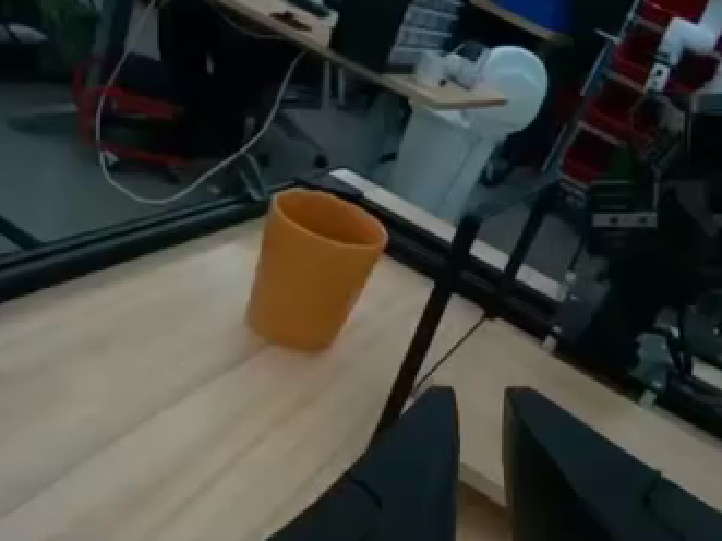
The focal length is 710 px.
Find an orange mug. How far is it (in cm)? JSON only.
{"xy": [308, 304], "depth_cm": 51.1}
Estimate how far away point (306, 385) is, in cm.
50.1
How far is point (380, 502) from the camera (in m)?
0.068
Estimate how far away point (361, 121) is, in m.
3.444
